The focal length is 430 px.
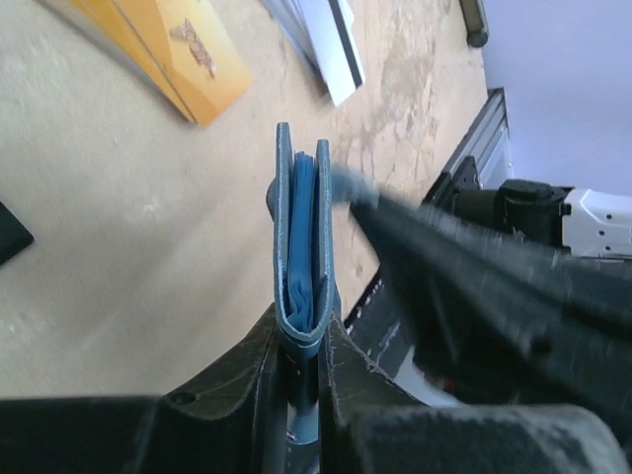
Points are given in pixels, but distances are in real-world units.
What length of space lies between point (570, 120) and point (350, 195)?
27.54 inches

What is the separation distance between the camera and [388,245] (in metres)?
0.162

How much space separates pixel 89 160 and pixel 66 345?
92mm

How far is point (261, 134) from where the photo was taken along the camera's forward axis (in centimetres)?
30.2

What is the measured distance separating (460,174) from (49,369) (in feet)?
1.719

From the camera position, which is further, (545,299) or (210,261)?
(210,261)

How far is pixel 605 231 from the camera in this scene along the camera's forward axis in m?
0.424

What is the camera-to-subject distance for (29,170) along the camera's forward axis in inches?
7.58

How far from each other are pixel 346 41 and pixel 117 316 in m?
0.266

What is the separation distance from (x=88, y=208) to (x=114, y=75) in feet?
0.229

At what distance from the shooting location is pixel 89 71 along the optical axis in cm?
21.0

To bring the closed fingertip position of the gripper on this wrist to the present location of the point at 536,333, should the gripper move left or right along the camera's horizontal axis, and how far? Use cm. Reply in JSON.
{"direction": "right", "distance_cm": 8.0}

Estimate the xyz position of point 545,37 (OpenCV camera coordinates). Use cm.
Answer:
(35.1, -30.5, 63.6)

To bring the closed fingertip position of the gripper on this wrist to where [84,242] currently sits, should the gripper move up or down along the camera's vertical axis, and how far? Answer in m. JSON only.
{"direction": "up", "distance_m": 0.023}

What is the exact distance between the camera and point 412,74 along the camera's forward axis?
1.554ft

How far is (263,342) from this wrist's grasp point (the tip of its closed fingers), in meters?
0.047

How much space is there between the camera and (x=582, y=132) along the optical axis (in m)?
0.693

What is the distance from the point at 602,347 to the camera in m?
0.135

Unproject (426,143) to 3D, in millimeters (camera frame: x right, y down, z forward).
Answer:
(134, -114, 514)

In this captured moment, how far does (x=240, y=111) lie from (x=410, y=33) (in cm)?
27.4

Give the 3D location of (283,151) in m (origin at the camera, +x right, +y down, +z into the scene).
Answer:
(-0.010, -0.026, 0.132)

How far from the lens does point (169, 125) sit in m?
0.246

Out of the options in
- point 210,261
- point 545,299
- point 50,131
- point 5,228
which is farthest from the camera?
point 210,261

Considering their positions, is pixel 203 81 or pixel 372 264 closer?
pixel 203 81

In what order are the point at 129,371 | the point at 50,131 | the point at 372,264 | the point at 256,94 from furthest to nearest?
the point at 372,264
the point at 256,94
the point at 129,371
the point at 50,131

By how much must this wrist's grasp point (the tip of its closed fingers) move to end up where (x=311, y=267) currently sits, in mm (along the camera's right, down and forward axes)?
(3, -17, -34)

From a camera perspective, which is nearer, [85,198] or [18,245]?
[18,245]
